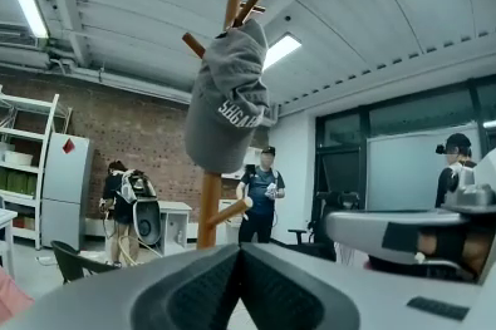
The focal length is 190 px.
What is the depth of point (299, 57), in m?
2.236
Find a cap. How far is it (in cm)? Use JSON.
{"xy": [229, 94], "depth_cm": 23.9}
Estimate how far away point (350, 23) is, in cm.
152.1
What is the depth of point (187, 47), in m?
2.218
